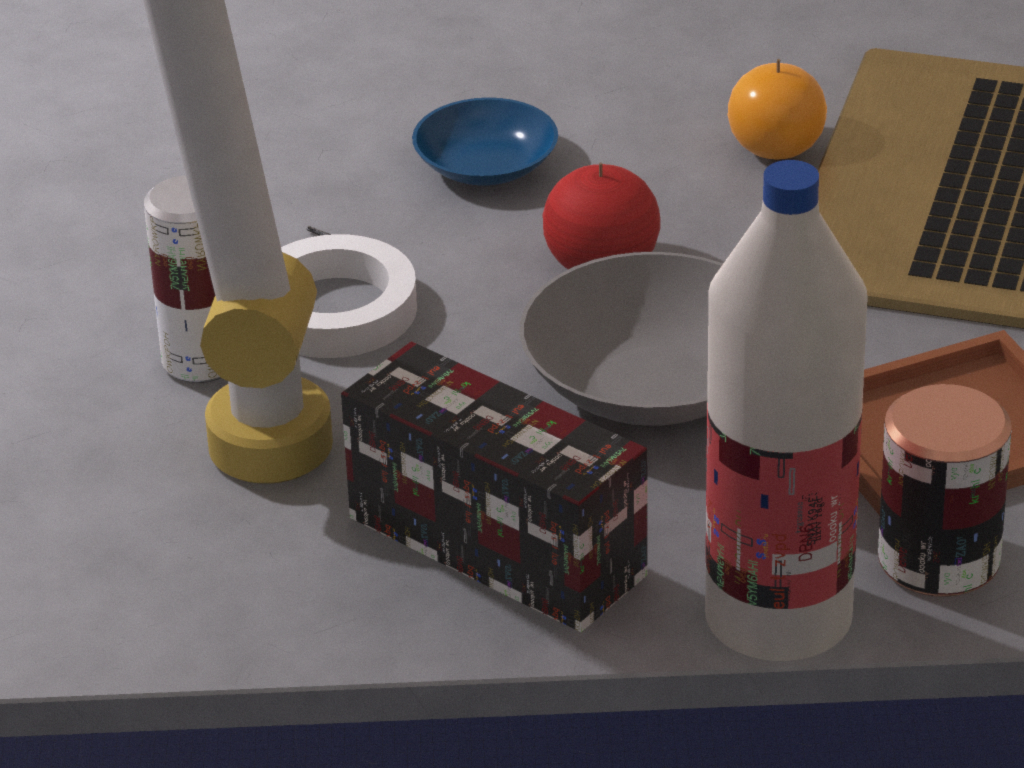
Please compare the bowl at (485, 140) and the bottle at (784, 429) and say which is nearer to the camera.
=> the bottle
Guess how far the box at (497, 484) is from the lens. Give it in metres.
=> 1.91 meters
What's the depth to point (582, 341) in metres?
=> 2.15 meters
Estimate how far the bowl at (485, 140) lies from point (1019, 15) in the physical scene. Give it in metres.
=> 0.44 meters
Say whether point (578, 240) is located less than 1 meter from the camera that shot this. Answer yes or no.
=> no
what is distance of point (559, 34) to the camera
Give it in metres.
=> 2.49 meters
What's the distance to point (25, 236) from the camera position in metres?
=> 2.29 meters
